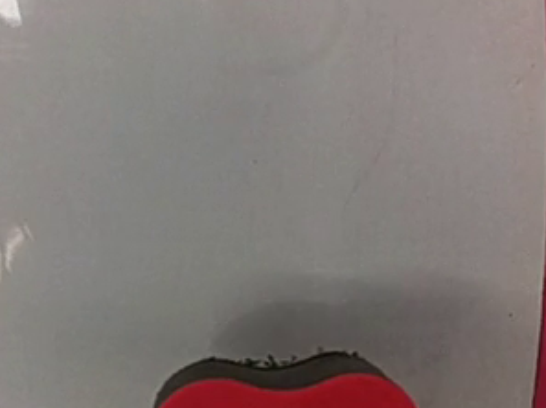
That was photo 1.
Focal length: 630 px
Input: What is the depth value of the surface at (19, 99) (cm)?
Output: 9.5
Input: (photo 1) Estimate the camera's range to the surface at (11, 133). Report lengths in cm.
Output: 9.7
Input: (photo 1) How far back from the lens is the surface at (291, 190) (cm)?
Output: 11.0
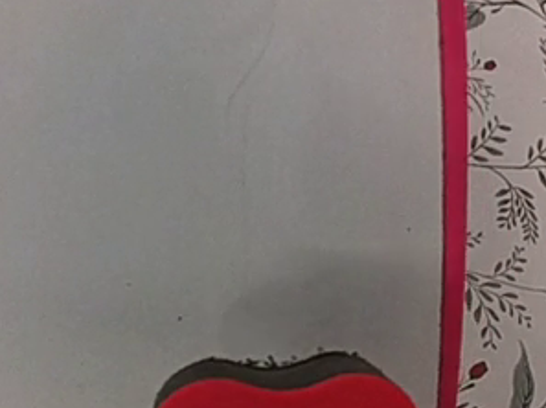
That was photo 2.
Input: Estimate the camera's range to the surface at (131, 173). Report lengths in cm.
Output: 11.5
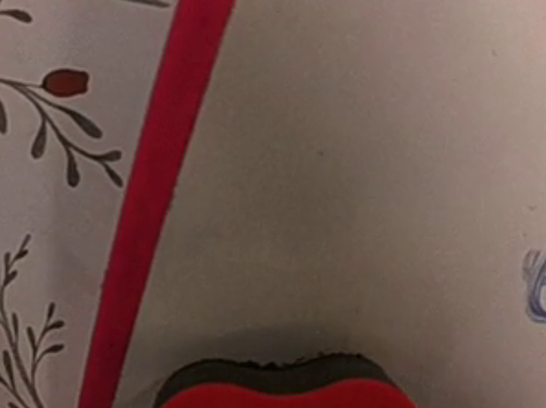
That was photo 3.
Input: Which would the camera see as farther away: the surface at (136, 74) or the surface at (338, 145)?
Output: surface at (136, 74)
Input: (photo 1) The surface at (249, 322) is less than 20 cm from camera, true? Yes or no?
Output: Yes.
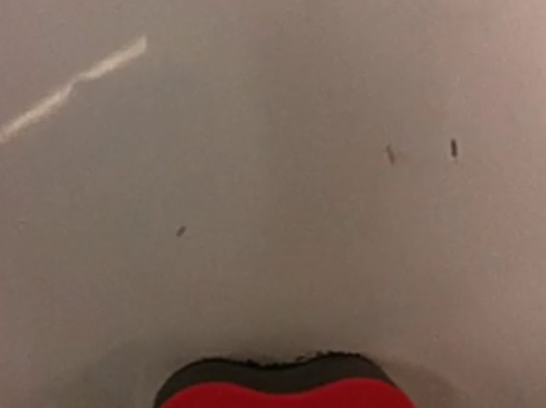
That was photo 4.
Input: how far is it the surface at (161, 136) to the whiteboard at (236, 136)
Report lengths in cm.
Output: 1.0
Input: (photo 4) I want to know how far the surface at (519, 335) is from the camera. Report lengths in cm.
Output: 9.9
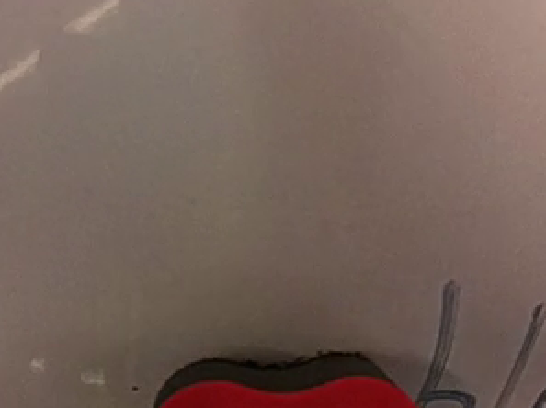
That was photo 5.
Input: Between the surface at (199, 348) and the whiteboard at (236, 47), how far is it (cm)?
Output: 4.8
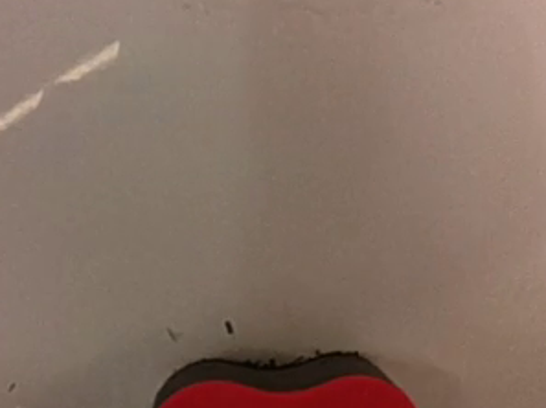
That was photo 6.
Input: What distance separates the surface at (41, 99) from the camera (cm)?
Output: 7.4
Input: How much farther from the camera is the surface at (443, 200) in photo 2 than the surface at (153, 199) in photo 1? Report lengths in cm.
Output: 3.1
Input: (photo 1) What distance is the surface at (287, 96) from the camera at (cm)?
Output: 10.4
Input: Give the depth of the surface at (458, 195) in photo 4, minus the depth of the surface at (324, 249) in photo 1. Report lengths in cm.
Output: -3.1
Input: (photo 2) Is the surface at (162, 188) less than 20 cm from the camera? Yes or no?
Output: Yes.
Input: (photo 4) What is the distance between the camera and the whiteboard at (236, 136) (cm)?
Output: 7.9
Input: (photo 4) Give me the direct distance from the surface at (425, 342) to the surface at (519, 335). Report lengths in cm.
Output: 1.7
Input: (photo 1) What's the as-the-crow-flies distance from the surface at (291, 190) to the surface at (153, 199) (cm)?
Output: 2.4
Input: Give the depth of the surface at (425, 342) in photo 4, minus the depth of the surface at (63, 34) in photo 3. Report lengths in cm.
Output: -4.8
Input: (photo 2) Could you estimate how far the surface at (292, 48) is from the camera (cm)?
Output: 11.4
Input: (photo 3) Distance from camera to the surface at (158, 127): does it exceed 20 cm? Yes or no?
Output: No.
